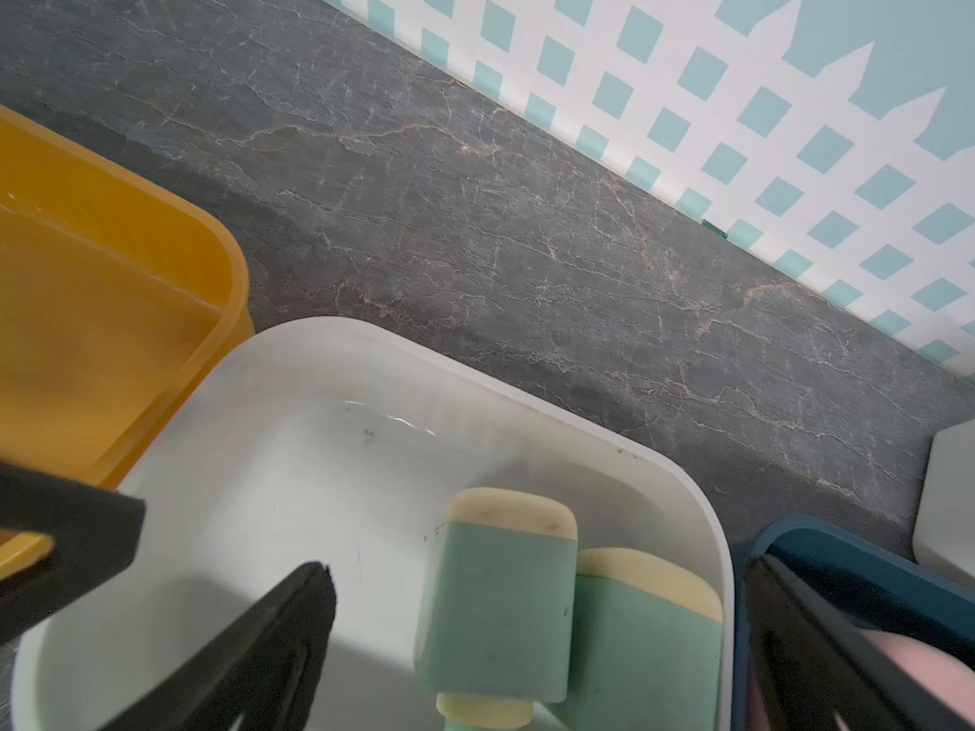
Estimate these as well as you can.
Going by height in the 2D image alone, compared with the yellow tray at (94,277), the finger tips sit lower.
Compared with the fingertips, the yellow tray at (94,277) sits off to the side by 24.1cm left.
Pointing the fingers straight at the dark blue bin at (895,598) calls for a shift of 21.3cm right and 14.3cm down.
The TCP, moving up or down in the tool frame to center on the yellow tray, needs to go 2.2cm up.
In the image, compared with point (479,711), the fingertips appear higher.
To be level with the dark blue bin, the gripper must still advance 10.2cm.
